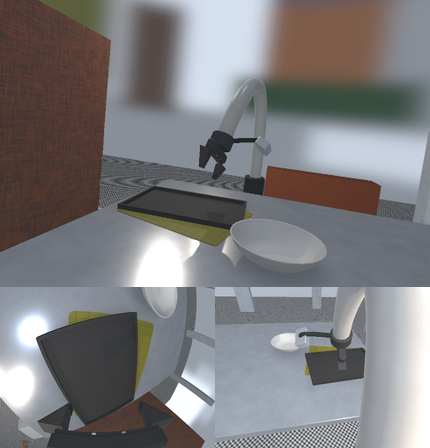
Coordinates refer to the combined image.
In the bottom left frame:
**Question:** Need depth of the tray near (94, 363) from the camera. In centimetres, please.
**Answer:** 21.0 cm

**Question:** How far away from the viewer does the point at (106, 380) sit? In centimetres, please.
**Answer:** 25.1 cm

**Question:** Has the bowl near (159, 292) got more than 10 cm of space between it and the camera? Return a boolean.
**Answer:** True

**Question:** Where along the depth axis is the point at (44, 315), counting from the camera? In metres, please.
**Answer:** 0.121 m

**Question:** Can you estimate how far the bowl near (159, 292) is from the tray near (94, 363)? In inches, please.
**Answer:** 10.9 in

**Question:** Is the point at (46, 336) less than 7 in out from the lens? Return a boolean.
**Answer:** True

